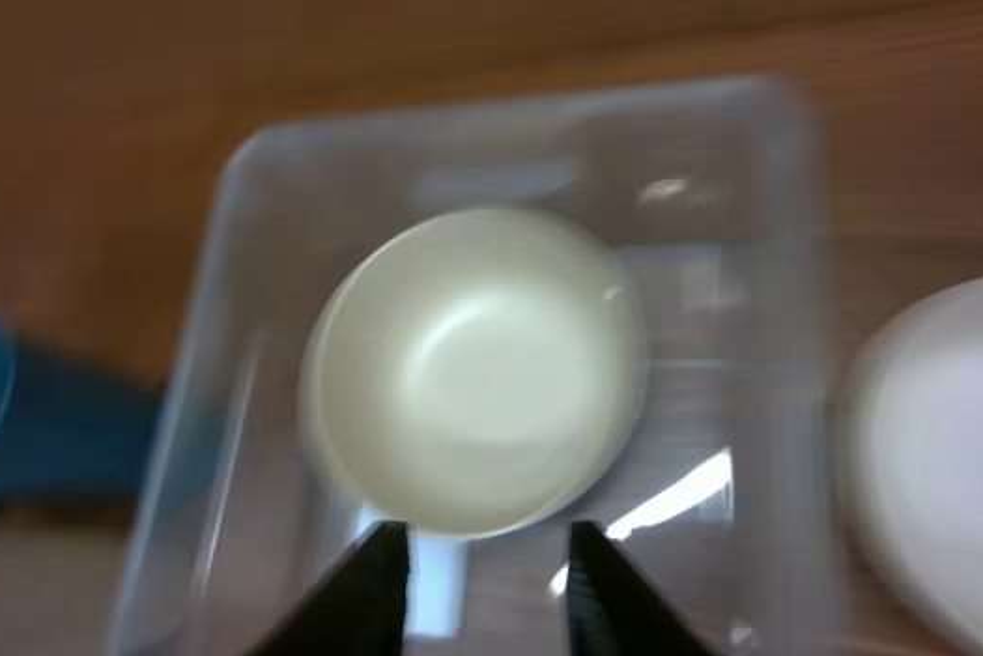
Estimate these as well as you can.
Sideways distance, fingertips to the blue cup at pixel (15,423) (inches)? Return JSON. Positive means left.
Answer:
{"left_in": 8}
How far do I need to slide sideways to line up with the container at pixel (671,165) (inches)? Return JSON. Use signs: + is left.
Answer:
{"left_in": -4}
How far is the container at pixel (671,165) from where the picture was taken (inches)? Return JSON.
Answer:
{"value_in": 12}
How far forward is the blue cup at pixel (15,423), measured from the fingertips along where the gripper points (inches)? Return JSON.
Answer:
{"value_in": 6}
